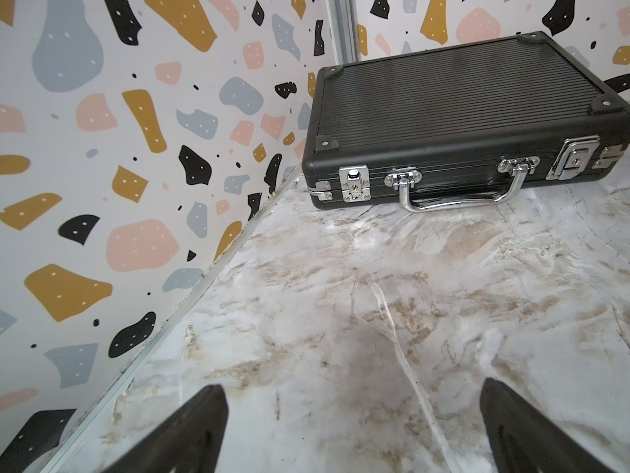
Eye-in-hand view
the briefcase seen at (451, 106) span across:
11.2 inches
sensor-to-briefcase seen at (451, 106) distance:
10.5 inches
